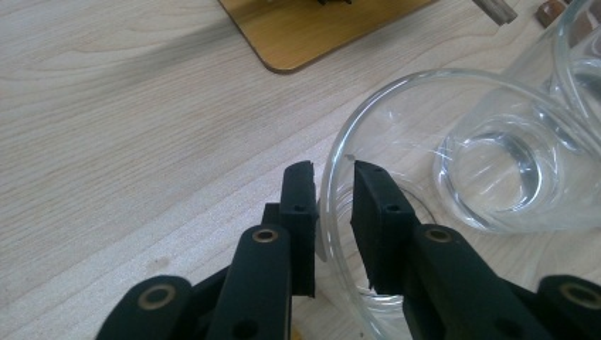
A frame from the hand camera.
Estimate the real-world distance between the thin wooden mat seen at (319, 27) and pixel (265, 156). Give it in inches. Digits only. 3.3
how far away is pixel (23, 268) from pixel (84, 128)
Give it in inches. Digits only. 2.6
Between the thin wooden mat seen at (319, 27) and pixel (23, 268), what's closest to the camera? pixel (23, 268)
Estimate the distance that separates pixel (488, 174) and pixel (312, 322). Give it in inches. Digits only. 4.7
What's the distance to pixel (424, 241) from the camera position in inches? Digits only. 2.8
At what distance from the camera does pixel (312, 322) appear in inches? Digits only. 5.2
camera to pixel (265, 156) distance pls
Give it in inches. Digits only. 6.1
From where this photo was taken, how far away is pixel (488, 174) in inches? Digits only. 6.5
